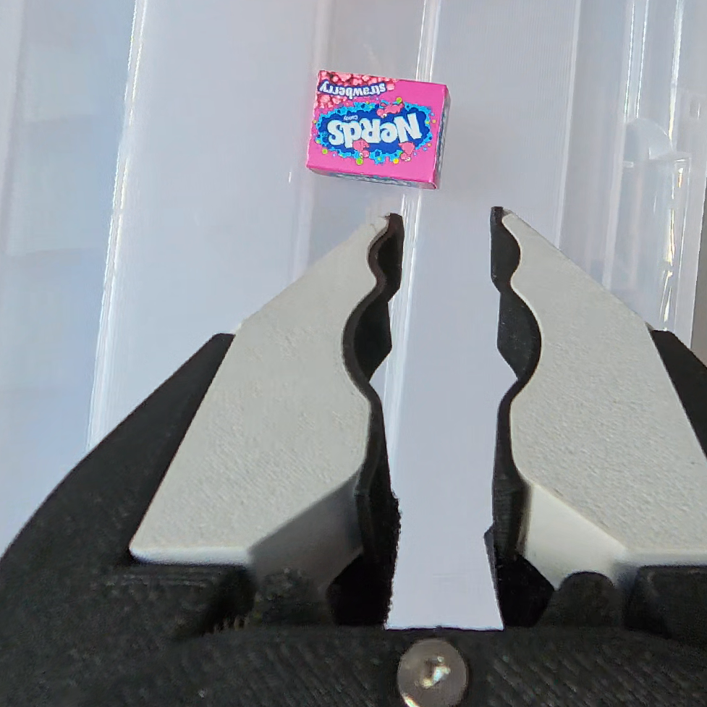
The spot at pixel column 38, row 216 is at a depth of 7.6 inches.
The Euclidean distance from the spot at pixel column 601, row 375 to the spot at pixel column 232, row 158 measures 5.9 inches.
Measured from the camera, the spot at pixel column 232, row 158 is 7.5 inches away.
